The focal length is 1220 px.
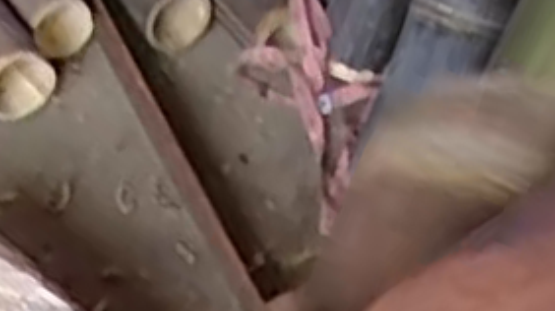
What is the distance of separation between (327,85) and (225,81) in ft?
0.258

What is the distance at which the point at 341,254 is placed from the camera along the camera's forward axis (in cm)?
27.5

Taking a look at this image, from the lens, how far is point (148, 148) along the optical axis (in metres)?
0.857

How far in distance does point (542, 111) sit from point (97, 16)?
67.4 cm

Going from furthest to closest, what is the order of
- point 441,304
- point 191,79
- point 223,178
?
point 191,79 > point 223,178 > point 441,304

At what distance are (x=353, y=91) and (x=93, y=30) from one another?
200mm

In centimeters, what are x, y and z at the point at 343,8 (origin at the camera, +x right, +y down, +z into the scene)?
(4.8, -10.7, 89.7)

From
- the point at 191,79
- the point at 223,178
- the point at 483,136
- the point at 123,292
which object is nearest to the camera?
the point at 483,136

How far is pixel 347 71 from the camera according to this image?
905mm

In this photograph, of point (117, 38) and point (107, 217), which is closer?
point (107, 217)

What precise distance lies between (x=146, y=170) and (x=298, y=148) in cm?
11.2

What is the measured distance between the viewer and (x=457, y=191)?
0.272 m

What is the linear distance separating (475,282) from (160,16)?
0.759 m

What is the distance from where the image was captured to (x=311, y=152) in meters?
0.880

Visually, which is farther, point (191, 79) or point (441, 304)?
point (191, 79)

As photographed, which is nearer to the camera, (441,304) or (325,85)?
(441,304)

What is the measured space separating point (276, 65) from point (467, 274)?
0.706 m

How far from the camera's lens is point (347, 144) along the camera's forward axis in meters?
0.883

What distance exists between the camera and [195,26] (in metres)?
0.950

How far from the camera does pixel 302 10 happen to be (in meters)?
0.916

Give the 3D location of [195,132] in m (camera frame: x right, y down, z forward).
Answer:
(-0.058, -0.016, 0.870)

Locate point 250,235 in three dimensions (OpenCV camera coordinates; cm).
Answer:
(-1.8, 5.3, 81.3)

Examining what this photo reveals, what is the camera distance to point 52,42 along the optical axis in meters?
0.927
